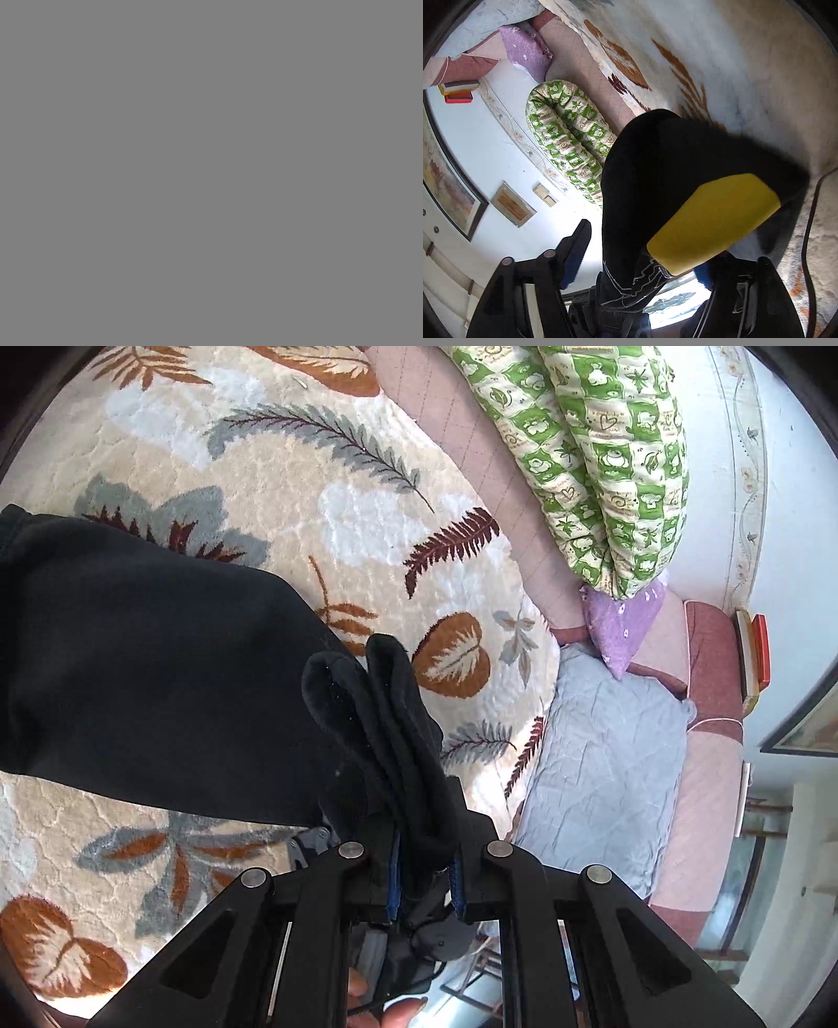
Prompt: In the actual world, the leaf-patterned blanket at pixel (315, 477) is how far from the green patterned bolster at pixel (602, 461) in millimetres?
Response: 274 mm

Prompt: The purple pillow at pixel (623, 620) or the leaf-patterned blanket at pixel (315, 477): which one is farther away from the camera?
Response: the purple pillow

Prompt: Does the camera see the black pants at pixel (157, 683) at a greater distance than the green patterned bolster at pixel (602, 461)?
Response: nope

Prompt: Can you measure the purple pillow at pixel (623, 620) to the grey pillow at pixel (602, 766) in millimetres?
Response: 315 mm

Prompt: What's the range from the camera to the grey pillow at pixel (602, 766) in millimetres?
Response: 599 mm

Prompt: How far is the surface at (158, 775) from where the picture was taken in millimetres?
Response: 129 mm

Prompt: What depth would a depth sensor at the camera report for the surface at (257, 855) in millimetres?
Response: 210 mm

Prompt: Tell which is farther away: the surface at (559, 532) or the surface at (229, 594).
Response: the surface at (559, 532)

